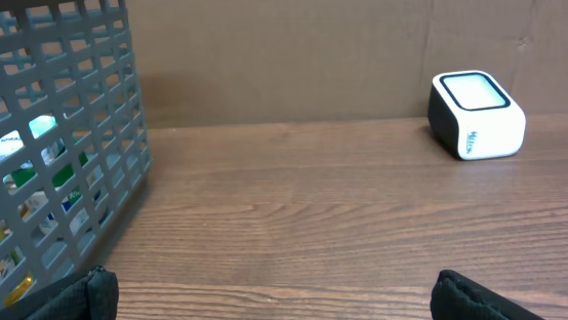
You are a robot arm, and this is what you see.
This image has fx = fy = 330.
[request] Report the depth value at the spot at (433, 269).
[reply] about 0.305 meters
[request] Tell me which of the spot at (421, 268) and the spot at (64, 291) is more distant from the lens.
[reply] the spot at (421, 268)
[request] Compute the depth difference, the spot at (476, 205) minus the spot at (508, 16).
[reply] about -0.145 meters
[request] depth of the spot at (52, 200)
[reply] about 0.235 meters
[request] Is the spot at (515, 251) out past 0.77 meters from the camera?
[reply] no
